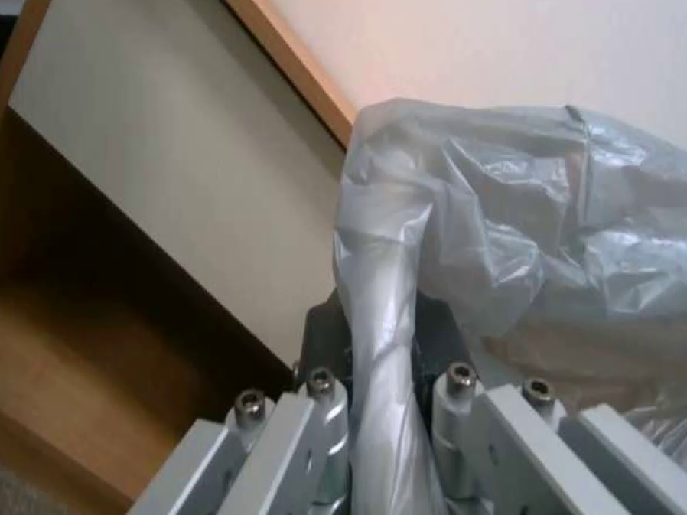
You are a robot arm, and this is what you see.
**Question:** Depth of the surface at (678, 100) minus depth of the surface at (402, 190)? Roughly is fine. Reply in plain English.
**Answer:** 43 cm farther.

**Question:** Would the surface at (294, 123) be farther from the viewpoint than the surface at (584, 244)? Write 1 for yes and 0 for no.
**Answer:** 1

**Question:** How far is the surface at (88, 296) from me, looking through this camera? Roughly is fine. Reply in plain English.
**Answer:** Looks like 50 cm.

**Question:** Depth to the surface at (389, 276), please. Roughly is fine. Reply in plain English.
**Answer:** Estimated at 12 cm.

**Question:** Between the surface at (678, 100) and the surface at (88, 296), how far is it? Roughly is fine. Reply in plain English.
**Answer:** Straight line: 90 cm.

**Question:** Can you tell if the surface at (556, 206) is more than 30 cm away from the camera? Write 1 for yes and 0 for no.
**Answer:** 0

